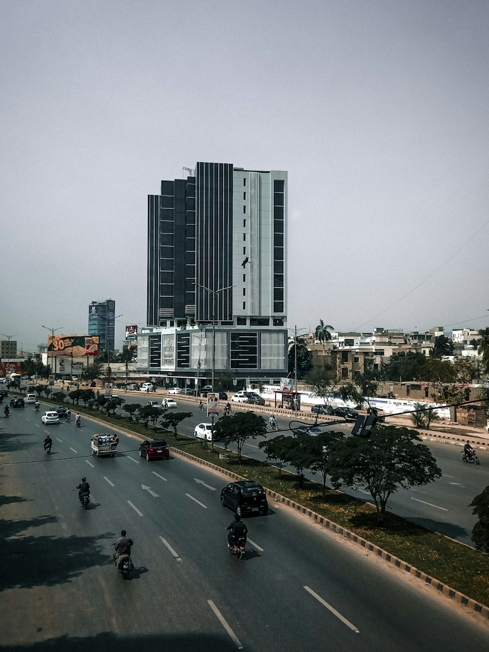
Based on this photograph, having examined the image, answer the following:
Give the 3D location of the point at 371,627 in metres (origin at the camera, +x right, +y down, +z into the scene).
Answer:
(3.08, 7.33, 12.61)

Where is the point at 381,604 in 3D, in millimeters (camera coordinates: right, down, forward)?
(3664, 7469, 13922)

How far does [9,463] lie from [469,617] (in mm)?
32630

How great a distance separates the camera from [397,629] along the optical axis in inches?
495

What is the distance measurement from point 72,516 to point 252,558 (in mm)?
9824

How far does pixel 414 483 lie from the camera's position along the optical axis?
66.8ft

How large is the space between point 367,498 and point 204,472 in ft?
34.5

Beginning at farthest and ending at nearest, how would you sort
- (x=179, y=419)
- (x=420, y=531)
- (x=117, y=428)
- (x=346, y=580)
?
(x=117, y=428) → (x=179, y=419) → (x=420, y=531) → (x=346, y=580)

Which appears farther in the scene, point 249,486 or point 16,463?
point 16,463

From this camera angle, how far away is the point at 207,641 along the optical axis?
11972 millimetres

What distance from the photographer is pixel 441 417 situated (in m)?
58.7

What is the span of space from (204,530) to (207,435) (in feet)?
77.7

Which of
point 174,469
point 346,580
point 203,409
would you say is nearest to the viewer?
point 346,580

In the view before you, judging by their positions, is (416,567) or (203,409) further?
(203,409)

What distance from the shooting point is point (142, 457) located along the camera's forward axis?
1500 inches

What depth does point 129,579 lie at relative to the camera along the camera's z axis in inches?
620

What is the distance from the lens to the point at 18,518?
74.9ft

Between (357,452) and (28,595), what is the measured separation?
12.1 m

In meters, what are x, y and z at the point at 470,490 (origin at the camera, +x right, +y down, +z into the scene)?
(12.16, 8.88, 27.91)

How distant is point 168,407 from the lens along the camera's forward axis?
239 ft

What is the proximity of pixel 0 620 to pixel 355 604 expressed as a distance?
9.21m

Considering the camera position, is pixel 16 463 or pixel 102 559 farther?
pixel 16 463

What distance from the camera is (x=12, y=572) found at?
54.0ft
